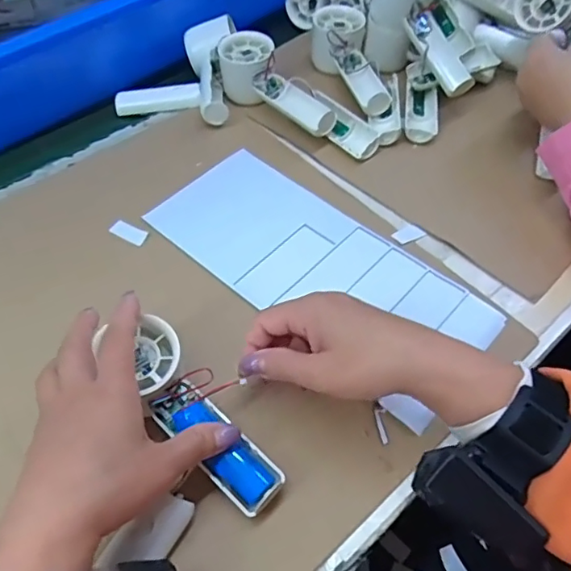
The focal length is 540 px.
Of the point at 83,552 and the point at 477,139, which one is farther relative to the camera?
the point at 477,139

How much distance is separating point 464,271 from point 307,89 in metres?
0.249

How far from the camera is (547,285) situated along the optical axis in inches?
17.42

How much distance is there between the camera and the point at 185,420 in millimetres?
352

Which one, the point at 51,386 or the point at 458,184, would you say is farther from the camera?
the point at 458,184

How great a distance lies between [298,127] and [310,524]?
37.2 cm

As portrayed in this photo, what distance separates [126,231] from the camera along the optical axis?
47.5 cm

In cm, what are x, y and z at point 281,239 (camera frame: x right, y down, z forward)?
(-0.4, -4.0, 47.2)

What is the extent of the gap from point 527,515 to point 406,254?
8.99 inches

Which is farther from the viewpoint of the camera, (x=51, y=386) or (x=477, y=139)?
(x=477, y=139)

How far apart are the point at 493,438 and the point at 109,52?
53.0cm

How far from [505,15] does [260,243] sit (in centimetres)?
38.0

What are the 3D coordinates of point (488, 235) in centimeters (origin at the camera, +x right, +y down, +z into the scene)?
(18.3, -4.6, 49.0)

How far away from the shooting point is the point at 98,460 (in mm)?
265

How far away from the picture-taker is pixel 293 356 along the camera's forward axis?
13.19 inches

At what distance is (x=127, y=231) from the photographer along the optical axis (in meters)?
0.475

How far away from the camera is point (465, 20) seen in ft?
1.975

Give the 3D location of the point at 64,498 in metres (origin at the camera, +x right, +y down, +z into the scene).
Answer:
(-0.102, 0.098, 0.249)

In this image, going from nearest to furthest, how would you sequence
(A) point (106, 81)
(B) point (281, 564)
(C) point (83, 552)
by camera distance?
(C) point (83, 552), (B) point (281, 564), (A) point (106, 81)

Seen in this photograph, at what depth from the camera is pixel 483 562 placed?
0.463 metres

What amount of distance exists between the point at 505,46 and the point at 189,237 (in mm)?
416

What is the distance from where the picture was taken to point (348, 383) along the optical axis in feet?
1.035

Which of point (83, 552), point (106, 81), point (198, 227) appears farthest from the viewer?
point (106, 81)
